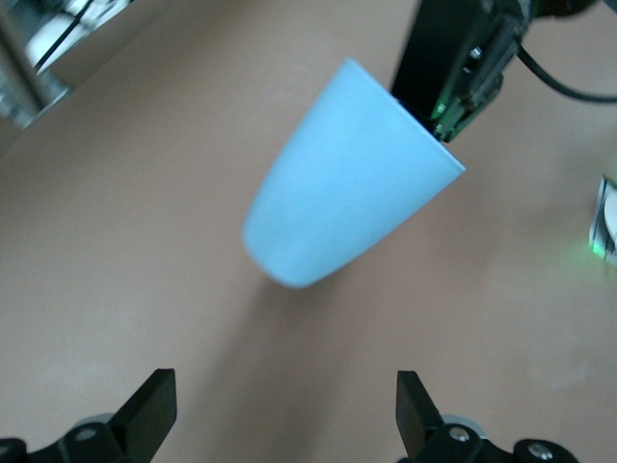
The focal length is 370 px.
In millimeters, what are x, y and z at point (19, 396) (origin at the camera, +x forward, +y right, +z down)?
(401, -315, 174)

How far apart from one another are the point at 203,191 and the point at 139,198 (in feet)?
0.273

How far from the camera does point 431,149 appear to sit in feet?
0.691

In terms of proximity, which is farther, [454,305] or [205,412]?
[454,305]

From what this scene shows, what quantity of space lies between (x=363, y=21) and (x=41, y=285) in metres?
0.683

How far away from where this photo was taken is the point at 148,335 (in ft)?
1.508

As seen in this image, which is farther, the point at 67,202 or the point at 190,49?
the point at 190,49

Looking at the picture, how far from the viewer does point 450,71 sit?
228mm

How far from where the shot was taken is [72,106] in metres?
0.478

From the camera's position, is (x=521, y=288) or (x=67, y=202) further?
(x=521, y=288)

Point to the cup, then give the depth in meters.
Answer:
(347, 183), 0.231 meters

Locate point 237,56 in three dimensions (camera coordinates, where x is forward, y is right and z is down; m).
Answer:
(0.592, -0.118, -0.285)

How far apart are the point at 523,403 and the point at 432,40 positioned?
0.607 metres

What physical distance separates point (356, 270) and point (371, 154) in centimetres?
36.0

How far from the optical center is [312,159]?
0.238m

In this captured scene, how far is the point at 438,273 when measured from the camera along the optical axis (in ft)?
1.986

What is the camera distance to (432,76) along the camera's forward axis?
235 millimetres

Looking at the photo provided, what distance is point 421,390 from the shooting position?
5.21 inches
